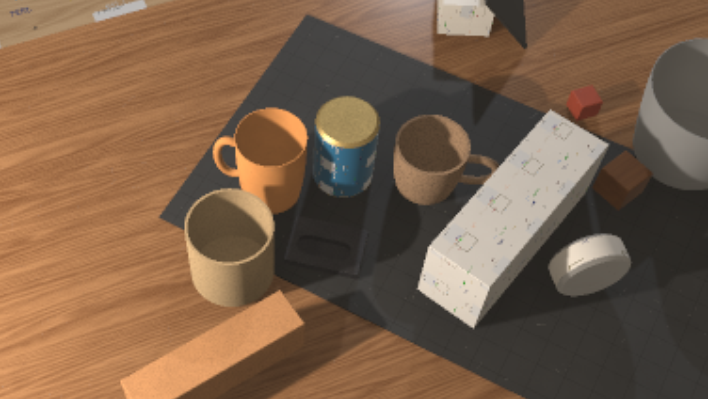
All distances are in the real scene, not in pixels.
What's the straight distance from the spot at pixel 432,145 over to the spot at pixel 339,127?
15.2 cm
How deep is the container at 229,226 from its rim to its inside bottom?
9.6 cm
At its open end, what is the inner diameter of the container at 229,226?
9.2 cm
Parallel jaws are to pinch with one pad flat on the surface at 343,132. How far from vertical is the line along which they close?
2 deg
